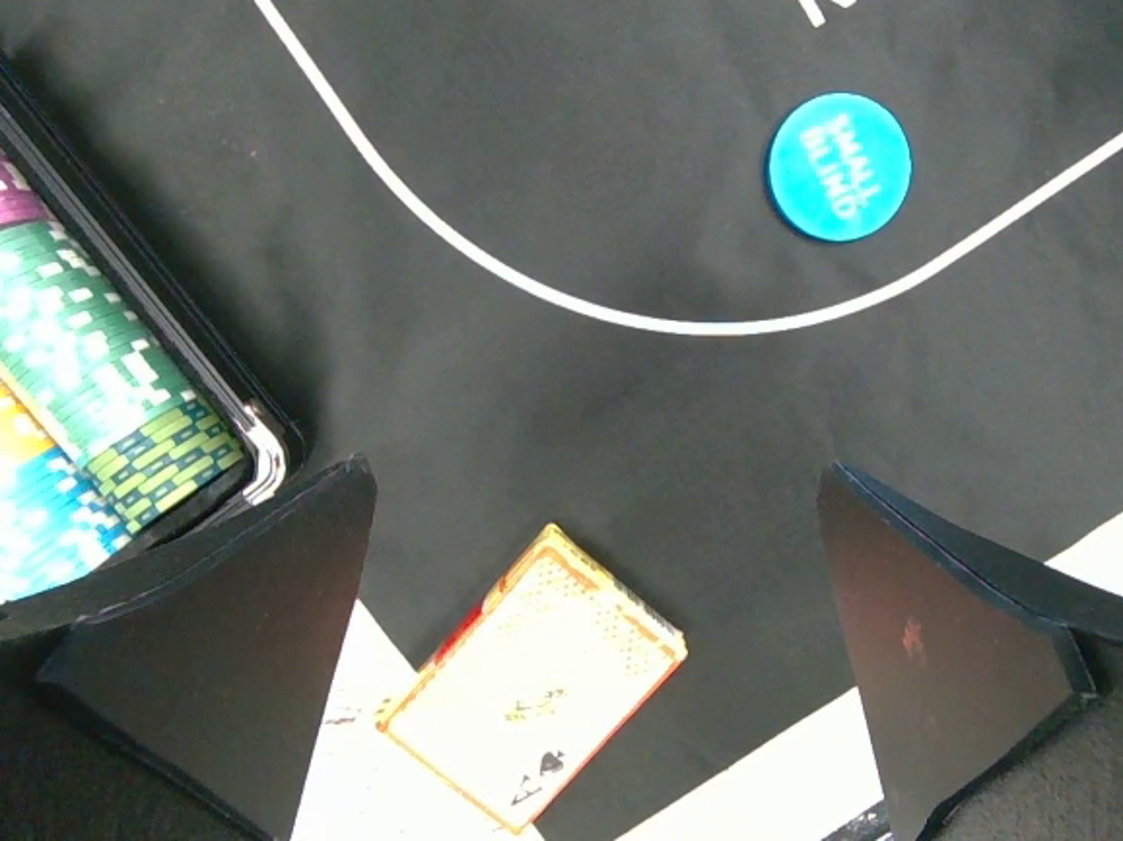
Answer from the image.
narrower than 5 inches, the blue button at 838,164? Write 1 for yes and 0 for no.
1
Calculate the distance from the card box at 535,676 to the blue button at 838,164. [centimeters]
Approx. 20.6 centimeters
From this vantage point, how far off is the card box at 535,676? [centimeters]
Approx. 26.2 centimeters
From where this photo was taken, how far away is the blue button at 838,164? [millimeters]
Approx. 263 millimeters
